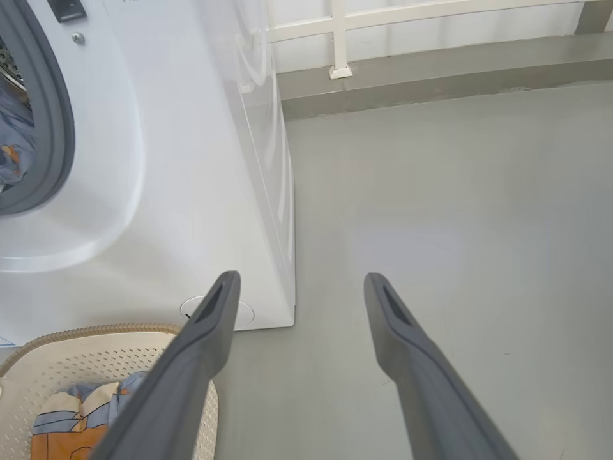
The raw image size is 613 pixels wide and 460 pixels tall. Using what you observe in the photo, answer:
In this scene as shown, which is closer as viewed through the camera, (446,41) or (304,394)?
(304,394)

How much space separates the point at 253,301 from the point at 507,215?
1.674 ft

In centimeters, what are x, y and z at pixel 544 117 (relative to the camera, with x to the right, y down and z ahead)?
(63.2, -30.0, 85.0)

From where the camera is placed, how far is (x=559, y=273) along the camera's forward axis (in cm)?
51.7

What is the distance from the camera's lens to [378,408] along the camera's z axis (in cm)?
41.3

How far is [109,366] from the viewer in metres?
0.44

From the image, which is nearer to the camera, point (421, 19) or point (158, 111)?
point (158, 111)

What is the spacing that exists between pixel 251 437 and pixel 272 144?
386 mm

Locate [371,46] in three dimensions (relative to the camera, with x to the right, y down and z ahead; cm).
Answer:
(21.6, -61.3, 105.9)

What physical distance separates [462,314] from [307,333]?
0.24m

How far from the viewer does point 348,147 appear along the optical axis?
854 mm

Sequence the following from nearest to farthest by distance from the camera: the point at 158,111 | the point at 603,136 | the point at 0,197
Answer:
the point at 158,111
the point at 0,197
the point at 603,136

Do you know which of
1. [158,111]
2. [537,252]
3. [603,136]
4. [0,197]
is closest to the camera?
[158,111]

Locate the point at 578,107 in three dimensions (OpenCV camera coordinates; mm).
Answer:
(742, -336, 867)

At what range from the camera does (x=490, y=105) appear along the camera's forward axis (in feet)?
3.04

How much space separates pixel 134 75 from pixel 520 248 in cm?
61.7

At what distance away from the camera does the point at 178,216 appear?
31.2 cm

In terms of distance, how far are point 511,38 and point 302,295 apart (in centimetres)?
114.3

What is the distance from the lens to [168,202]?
298 millimetres

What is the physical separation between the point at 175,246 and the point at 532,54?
1.20 metres

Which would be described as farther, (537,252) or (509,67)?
(509,67)

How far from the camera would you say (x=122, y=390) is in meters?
0.43

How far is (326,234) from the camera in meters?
0.64
